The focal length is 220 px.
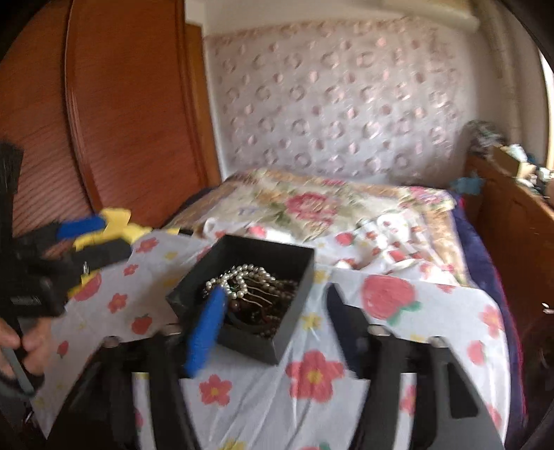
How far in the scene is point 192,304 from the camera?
0.757ft

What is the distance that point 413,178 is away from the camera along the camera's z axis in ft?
5.425

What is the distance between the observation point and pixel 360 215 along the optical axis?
0.925m

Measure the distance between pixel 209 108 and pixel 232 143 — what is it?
1.520 ft

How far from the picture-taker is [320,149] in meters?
1.877

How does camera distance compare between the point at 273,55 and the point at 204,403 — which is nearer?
the point at 204,403

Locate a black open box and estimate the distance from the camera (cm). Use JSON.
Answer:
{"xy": [293, 259], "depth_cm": 25.7}

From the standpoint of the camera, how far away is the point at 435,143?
140.5 cm

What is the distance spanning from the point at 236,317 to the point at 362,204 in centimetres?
94.0

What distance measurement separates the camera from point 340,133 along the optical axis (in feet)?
5.696

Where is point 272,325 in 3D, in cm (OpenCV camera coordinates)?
(-0.5, 10.2, 20.4)

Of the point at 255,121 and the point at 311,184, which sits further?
the point at 255,121

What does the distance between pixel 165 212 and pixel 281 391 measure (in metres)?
1.087

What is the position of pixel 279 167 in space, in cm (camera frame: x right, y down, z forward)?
(3.0, -57.5, 210.7)

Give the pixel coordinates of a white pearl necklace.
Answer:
[241,278]

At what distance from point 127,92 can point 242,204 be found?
81.0 cm

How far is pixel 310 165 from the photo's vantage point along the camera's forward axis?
6.547 feet

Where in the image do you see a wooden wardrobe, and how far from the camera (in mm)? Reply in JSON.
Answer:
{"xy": [118, 103], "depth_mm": 633}

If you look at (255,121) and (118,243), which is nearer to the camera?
(118,243)

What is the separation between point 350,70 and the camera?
139.3 centimetres
